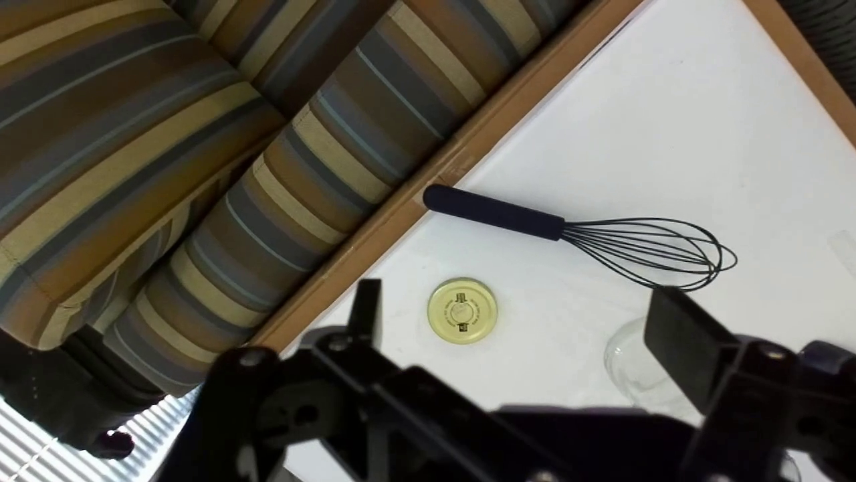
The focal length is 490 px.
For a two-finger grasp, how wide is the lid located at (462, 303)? Approximately 2.5 inches.
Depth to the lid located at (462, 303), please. The depth is 18.1 inches.
